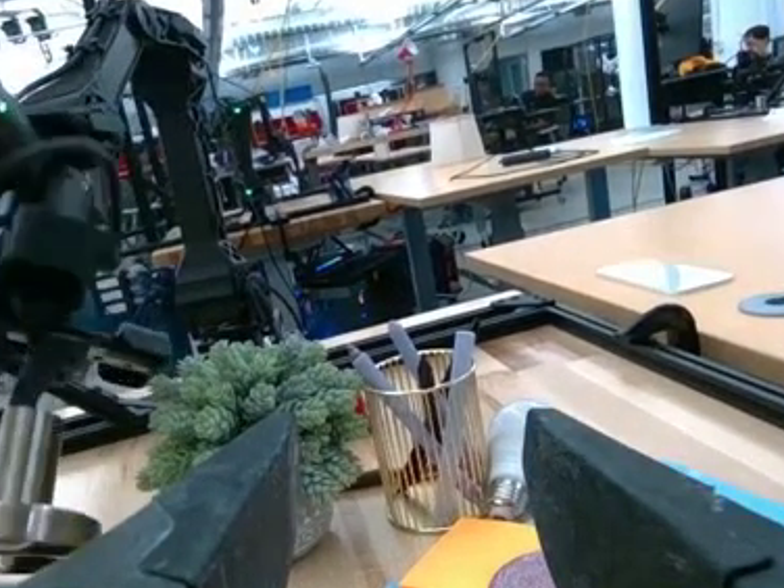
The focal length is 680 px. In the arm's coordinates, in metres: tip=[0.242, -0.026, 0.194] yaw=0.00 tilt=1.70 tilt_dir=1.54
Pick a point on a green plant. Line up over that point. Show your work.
Green plant: at (249, 380)
Spot straight below the gripper: below the picture
Offset right in the picture ~ -0.096 m
Offset up in the picture ~ 0.344 m
Picture right, in the arm's axes = (cos(yaw), sin(yaw)) = (cos(0.00), sin(0.00)) = (1.000, 0.000)
Picture up, in the arm's axes = (-sin(yaw), cos(yaw)) = (0.000, 1.000)
Move = offset right * picture right + offset up * picture up = -0.096 * (1.000, 0.000) + 0.344 * (0.000, 1.000) = (-0.096, 0.344) m
Goal = tip + move = (0.242, -0.026) + (-0.096, 0.344) = (0.146, 0.318) m
Length of the move = sqrt((-0.096)**2 + 0.344**2) = 0.357 m
Lined up to begin with (within 0.02 m)? 0.357 >= 0.02, so no
